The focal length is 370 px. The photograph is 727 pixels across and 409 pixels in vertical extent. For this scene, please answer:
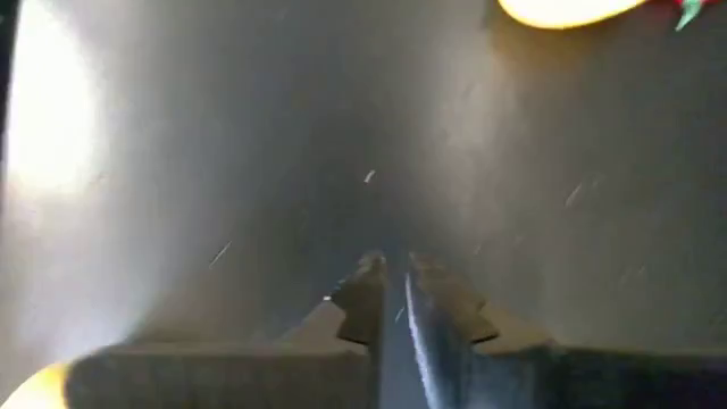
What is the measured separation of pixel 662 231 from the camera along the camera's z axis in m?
0.167

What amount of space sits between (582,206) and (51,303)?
302mm

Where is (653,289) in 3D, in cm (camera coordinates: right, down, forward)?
(13.2, 3.7, 16.6)

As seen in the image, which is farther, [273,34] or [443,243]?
[273,34]

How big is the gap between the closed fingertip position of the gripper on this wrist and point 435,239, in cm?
7.9

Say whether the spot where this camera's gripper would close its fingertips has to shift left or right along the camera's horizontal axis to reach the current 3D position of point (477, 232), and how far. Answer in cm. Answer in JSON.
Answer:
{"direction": "right", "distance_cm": 4.5}

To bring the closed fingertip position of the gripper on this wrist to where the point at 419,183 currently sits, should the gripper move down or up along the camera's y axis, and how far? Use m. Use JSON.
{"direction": "up", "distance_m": 0.031}

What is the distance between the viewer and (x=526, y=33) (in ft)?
0.601

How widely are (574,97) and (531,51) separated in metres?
0.031

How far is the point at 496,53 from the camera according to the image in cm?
18.5

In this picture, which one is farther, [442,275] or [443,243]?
[443,243]

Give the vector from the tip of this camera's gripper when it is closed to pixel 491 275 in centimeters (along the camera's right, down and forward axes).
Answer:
(5.1, 1.4, 6.9)

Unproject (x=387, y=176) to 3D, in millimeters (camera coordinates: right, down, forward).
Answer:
(11, -16, 190)

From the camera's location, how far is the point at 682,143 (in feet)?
0.552

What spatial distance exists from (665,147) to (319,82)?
0.172 metres

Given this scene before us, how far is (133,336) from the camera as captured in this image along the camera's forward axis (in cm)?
20.9

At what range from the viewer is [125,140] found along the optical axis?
21.8 centimetres

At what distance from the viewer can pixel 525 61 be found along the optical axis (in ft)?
0.598

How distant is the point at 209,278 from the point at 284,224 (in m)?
0.053

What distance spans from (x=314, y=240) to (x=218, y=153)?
0.074 m

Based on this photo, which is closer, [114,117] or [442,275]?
[442,275]

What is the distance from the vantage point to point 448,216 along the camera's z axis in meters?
0.184

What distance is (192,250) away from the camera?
0.676 feet

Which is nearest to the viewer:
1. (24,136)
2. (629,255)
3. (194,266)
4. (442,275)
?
(442,275)

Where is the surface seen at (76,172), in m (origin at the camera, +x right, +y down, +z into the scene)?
(-0.177, -0.022, 0.223)

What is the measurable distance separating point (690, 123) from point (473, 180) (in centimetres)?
10.1

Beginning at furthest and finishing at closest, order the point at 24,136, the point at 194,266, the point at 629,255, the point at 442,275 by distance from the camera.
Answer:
the point at 24,136 > the point at 194,266 > the point at 629,255 > the point at 442,275
